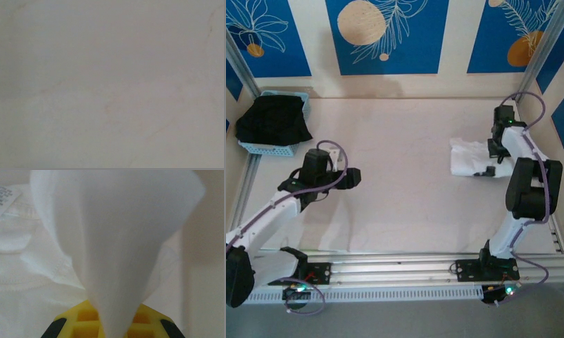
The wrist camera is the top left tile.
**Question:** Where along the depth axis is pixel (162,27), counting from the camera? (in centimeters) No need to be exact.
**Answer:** 26 cm

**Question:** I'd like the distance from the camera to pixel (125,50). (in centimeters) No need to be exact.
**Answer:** 25 cm

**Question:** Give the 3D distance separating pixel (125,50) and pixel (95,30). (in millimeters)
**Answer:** 32 mm

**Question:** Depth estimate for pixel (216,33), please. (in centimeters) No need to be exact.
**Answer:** 28 cm

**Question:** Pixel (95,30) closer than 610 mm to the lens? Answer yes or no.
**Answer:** yes

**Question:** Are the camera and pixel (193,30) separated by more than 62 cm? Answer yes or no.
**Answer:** no

